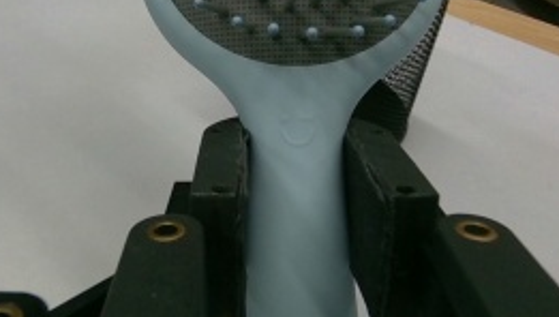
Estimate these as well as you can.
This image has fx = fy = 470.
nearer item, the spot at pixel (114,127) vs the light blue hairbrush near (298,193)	the light blue hairbrush near (298,193)
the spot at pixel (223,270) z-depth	0.08 metres
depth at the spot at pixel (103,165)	0.24 metres
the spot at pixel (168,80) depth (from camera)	0.30 metres
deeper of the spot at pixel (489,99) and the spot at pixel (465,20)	the spot at pixel (465,20)
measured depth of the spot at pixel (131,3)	0.37 metres
